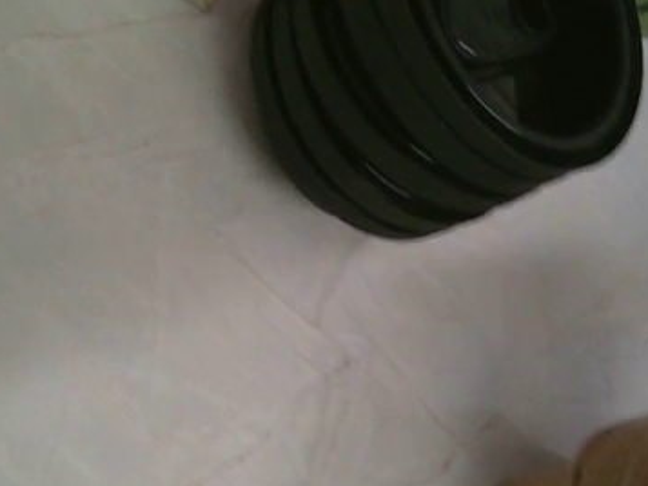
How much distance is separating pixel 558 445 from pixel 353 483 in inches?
4.10

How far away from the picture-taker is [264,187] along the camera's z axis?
0.689 ft

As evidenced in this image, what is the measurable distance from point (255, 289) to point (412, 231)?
4.8 centimetres

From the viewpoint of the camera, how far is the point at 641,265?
1.090ft

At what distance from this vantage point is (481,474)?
0.247 m

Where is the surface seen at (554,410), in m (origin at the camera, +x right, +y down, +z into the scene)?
(0.089, 0.065, 0.277)

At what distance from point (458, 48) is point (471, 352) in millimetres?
112

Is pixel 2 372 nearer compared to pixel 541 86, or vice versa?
pixel 2 372

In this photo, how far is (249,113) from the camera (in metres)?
0.211

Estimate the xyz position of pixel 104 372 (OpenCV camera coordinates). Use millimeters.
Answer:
(-54, 32, 170)

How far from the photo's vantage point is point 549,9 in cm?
21.3

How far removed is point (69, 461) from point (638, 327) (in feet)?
0.845

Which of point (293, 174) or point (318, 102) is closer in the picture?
point (318, 102)

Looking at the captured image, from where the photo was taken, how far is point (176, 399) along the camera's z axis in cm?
18.1

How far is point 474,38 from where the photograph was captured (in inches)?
7.53

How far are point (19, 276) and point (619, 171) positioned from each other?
10.58 inches

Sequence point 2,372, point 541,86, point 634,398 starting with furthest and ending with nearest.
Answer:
point 634,398, point 541,86, point 2,372

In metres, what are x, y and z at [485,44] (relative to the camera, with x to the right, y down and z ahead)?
(0.041, -0.051, 0.194)

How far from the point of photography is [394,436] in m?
0.225

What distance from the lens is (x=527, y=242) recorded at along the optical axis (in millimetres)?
283

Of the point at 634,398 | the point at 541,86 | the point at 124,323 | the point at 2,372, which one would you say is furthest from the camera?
the point at 634,398

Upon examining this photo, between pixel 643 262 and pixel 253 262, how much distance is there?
21.0 centimetres

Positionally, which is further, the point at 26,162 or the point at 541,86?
the point at 541,86
